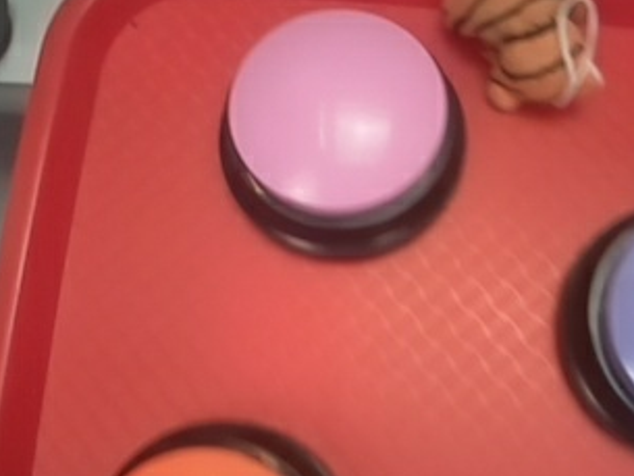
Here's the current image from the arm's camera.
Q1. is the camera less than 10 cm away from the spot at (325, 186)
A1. no

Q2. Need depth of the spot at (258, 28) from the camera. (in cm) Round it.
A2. approx. 27 cm

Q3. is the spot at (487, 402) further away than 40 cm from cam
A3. no

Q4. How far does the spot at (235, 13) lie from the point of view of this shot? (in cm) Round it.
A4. approx. 27 cm

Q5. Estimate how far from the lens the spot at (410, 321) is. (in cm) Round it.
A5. approx. 23 cm

